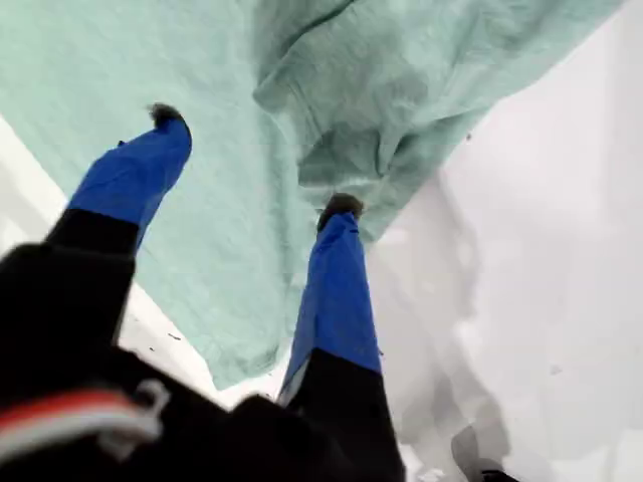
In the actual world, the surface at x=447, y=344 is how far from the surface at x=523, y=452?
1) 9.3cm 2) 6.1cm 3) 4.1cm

1)

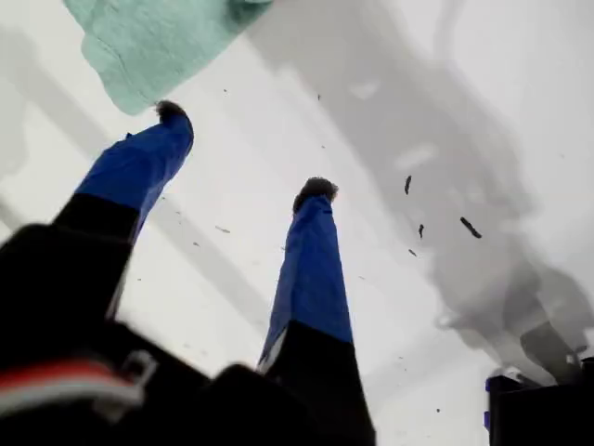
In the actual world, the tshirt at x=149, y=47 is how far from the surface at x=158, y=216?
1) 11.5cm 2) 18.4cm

1)

